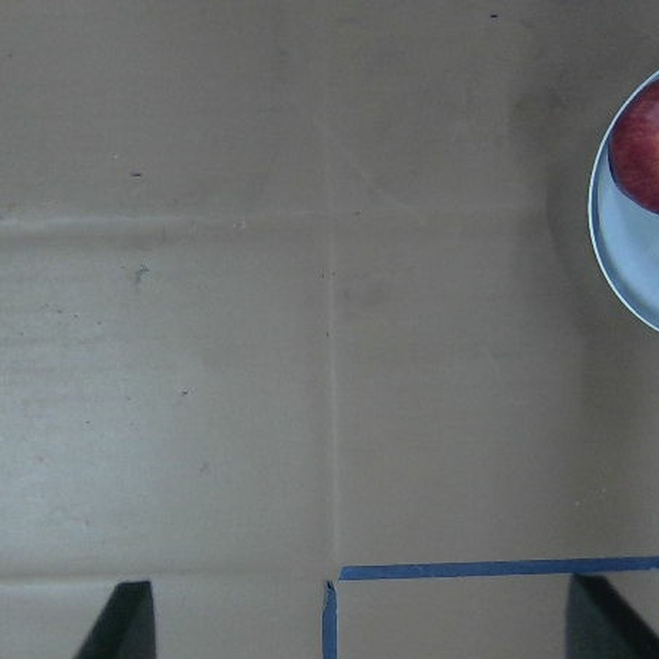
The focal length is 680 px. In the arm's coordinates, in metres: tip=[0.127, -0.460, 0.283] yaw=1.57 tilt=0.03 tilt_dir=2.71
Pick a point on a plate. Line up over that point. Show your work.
Plate: at (624, 248)
Spot straight below the gripper: (323, 406)
Gap right in the image ≈ 0.189 m
Gap up in the image ≈ 0.095 m
Image right, in the arm's axes = (cos(yaw), sin(yaw)) = (cos(1.57), sin(1.57)) = (0.001, 1.000)
Image up, in the arm's axes = (-sin(yaw), cos(yaw)) = (-1.000, 0.001)
Move = gap right · image right + gap up · image up = 0.189 · (0.001, 1.000) + 0.095 · (-1.000, 0.001) = (-0.095, 0.189) m
New position = tip + move = (0.127, -0.460) + (-0.095, 0.189) = (0.032, -0.271) m
Length of the move = √((-0.095)² + 0.189²) = 0.212 m
Lined up already (within 0.02 m)? 0.212 ≥ 0.02, so no
